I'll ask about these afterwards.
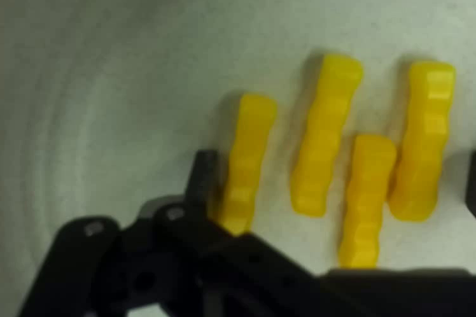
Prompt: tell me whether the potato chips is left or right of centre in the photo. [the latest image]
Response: right

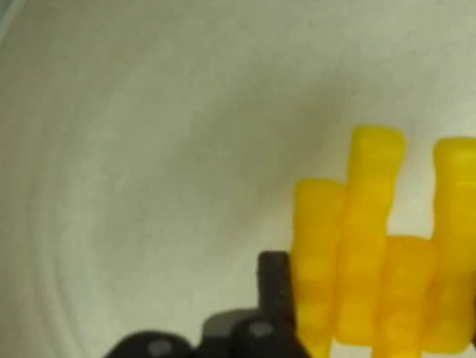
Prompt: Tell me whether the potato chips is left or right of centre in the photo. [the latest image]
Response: right

